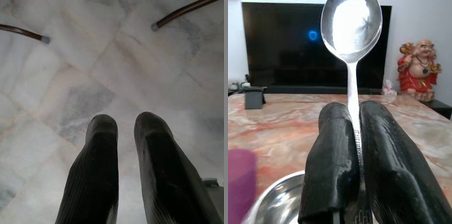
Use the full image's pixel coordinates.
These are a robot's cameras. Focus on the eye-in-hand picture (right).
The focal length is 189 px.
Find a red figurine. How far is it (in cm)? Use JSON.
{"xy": [418, 67], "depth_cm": 121.1}
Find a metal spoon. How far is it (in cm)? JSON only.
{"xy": [352, 28], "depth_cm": 12.5}
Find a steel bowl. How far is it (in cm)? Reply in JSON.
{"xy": [280, 203], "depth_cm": 21.1}
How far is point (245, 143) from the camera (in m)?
0.414
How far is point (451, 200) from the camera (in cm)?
27.4
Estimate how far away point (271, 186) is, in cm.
21.6
